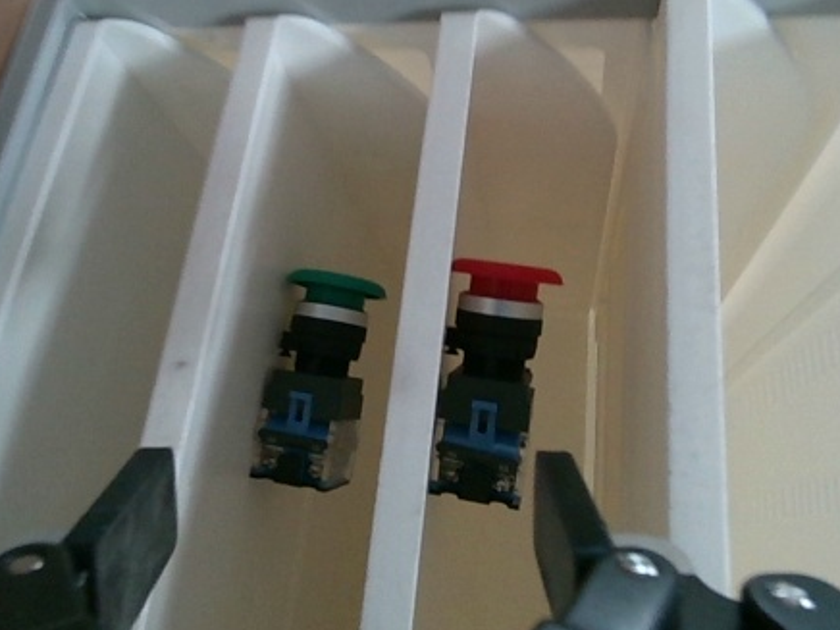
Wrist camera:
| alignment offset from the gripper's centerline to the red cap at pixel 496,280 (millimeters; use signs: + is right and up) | [42, 35] |
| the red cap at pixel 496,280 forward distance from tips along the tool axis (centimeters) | 8.7 |
